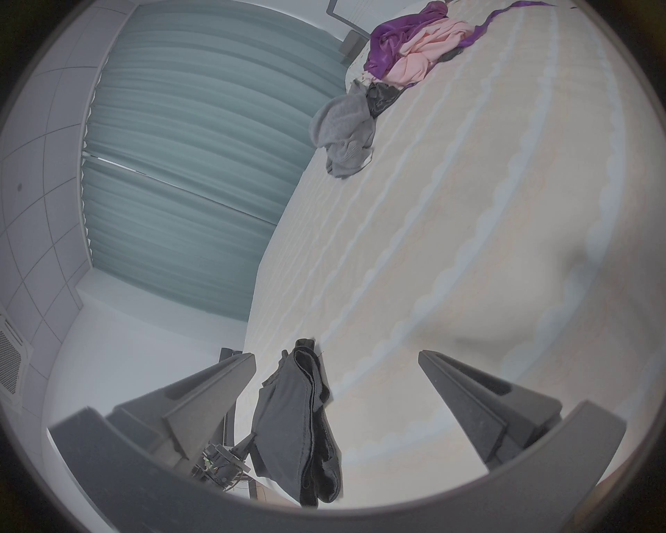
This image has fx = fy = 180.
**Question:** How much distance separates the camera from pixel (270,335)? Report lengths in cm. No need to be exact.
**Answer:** That's 50 cm.

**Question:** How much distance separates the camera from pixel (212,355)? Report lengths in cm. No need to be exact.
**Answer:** That's 208 cm.

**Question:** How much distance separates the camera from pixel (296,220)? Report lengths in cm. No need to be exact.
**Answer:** That's 71 cm.

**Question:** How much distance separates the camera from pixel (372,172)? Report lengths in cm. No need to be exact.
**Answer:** That's 28 cm.

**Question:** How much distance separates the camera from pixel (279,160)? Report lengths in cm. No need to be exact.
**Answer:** That's 132 cm.

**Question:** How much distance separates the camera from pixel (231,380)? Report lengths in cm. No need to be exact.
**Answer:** That's 7 cm.

